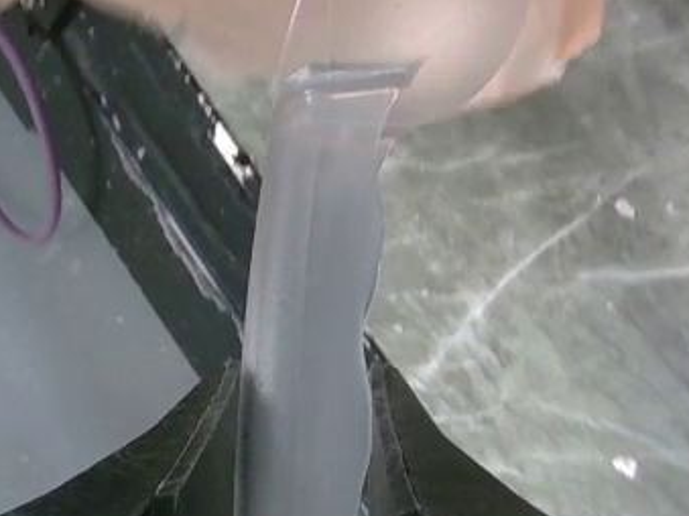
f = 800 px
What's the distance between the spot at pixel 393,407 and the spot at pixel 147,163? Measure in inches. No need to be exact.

13

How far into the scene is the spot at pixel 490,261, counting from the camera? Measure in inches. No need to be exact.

13

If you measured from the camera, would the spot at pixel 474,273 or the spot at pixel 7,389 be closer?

spot at pixel 474,273

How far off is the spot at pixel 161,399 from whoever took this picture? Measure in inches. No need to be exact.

19

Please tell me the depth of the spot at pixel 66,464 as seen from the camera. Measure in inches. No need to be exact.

22

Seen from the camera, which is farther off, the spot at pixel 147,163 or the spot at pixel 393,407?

spot at pixel 147,163

